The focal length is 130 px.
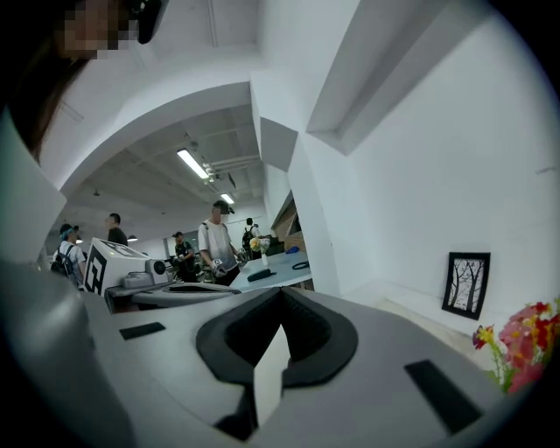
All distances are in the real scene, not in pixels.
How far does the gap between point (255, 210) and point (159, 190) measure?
11.200 feet

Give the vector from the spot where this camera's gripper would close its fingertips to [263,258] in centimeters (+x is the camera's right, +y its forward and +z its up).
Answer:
(-19.0, 134.4, -35.2)

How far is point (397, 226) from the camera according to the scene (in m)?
0.362

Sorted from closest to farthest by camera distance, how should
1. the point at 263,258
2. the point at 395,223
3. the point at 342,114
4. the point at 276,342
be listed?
the point at 276,342
the point at 395,223
the point at 342,114
the point at 263,258

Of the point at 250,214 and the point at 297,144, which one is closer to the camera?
the point at 297,144

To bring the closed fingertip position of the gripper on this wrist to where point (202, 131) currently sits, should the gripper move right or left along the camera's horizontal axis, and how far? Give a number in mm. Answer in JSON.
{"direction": "left", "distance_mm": 1467}

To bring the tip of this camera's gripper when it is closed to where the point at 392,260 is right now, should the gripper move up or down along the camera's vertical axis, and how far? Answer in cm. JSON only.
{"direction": "down", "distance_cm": 8.8}

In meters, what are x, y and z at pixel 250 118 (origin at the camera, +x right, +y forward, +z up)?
(-0.549, 1.984, 1.867)

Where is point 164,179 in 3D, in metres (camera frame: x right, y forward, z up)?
(-3.252, 2.899, 1.197)

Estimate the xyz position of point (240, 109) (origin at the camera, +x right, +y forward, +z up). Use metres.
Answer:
(-0.682, 1.751, 1.873)

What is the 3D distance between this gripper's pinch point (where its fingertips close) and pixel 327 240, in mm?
443

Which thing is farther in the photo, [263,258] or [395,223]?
[263,258]

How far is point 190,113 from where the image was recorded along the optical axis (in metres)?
0.753

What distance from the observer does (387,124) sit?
0.951 ft

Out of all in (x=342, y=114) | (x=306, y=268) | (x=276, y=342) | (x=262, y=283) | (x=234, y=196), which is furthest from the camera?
(x=234, y=196)

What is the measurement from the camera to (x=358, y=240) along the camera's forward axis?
1.610 ft

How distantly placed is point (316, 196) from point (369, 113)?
376 millimetres

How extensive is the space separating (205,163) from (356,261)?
360.5cm

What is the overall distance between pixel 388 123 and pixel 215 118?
8.462 ft

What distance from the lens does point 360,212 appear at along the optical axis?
507 millimetres

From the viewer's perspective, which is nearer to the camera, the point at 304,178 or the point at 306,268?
the point at 304,178

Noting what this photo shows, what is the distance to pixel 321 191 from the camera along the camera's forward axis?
501 millimetres

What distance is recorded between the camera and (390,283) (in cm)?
40.8

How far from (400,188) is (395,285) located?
353 millimetres

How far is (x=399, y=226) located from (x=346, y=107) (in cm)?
49.3

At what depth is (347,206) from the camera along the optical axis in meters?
0.504

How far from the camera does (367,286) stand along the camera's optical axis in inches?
17.75
